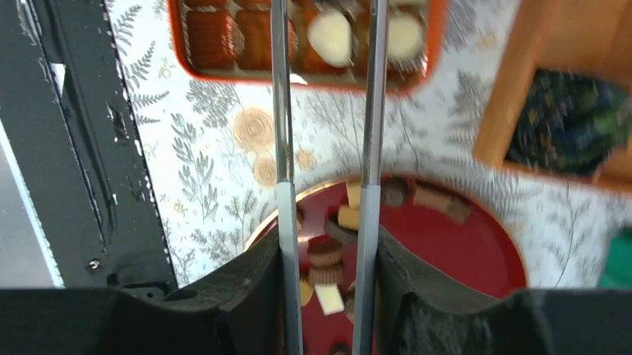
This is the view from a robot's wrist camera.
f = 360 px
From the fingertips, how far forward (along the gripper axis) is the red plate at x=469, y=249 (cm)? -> 10.0 cm.
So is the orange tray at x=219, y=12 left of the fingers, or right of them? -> Left.
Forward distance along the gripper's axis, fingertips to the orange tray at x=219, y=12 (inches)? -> 7.4 in.
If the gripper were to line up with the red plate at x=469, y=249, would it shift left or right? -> Right.
